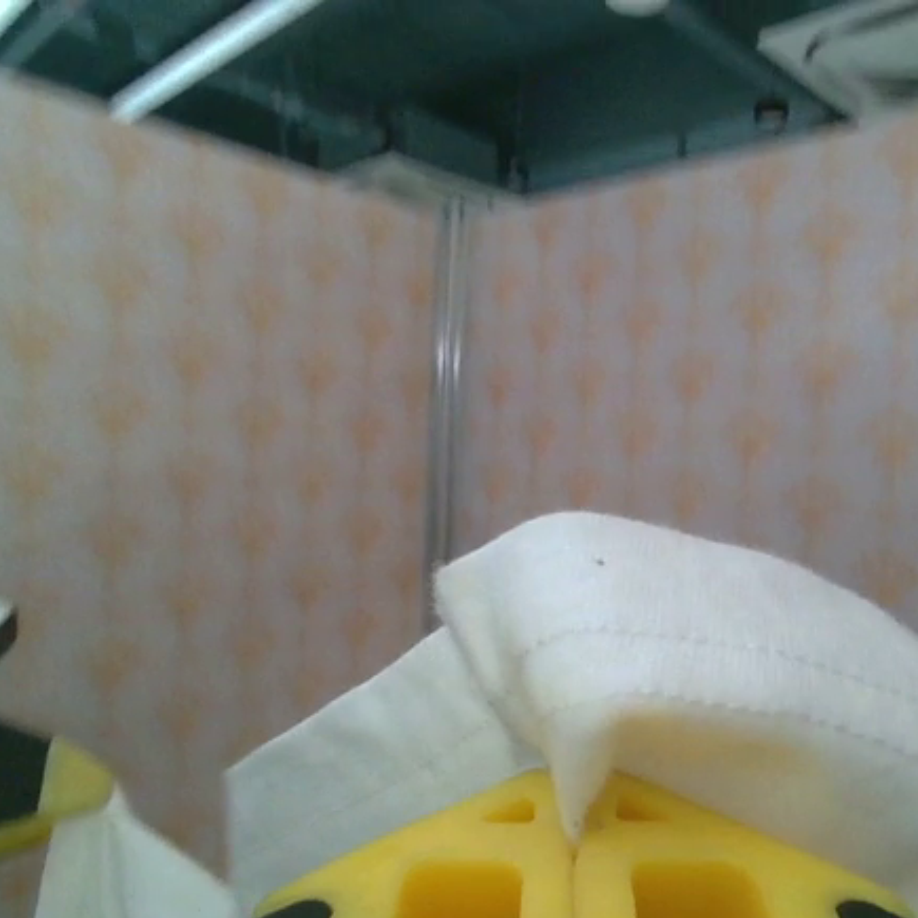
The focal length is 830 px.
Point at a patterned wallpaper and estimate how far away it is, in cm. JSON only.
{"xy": [161, 332], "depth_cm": 81.2}
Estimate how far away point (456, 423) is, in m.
1.068
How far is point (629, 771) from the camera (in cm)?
7.9
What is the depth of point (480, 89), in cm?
381.3
